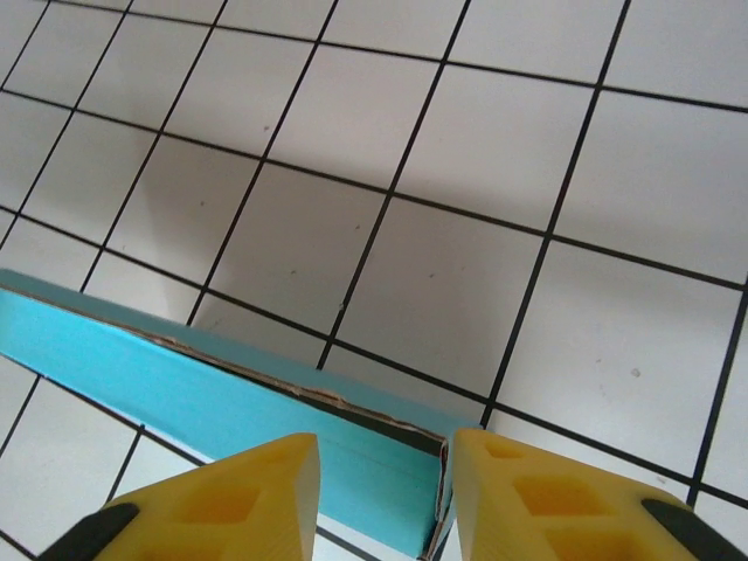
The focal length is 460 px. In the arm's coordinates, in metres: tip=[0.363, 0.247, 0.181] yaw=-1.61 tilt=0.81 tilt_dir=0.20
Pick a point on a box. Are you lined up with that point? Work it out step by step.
Box: at (224, 396)
Where the gripper would land, going straight down: (410, 451)
Gap right in the image ≈ -0.055 m
Gap up in the image ≈ 0.016 m
Image right, in the arm's axes = (cos(yaw), sin(yaw)) = (cos(-1.61), sin(-1.61)) = (-0.039, -0.999)
Image up, in the arm's axes = (-sin(yaw), cos(yaw)) = (0.999, -0.039)
Move = gap right × image right + gap up × image up = -0.055 × (-0.039, -0.999) + 0.016 × (0.999, -0.039) = (0.018, 0.054) m
Goal = tip + move = (0.363, 0.247) + (0.018, 0.054) = (0.381, 0.301) m
Length of the move = √(0.018² + 0.054²) = 0.057 m
Lined up (within 0.02 m)? 0.057 ≥ 0.02, so no
